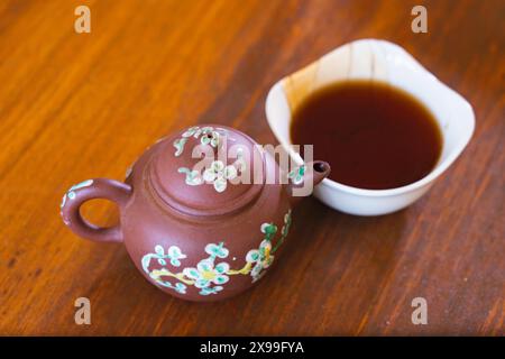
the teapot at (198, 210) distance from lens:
51.4 cm
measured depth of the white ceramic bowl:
62.9 cm
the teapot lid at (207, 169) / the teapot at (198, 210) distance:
2.2 cm
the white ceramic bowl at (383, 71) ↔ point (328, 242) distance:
11.8 cm
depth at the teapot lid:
50.9 cm
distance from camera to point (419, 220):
61.0 cm
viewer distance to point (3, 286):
58.2 cm
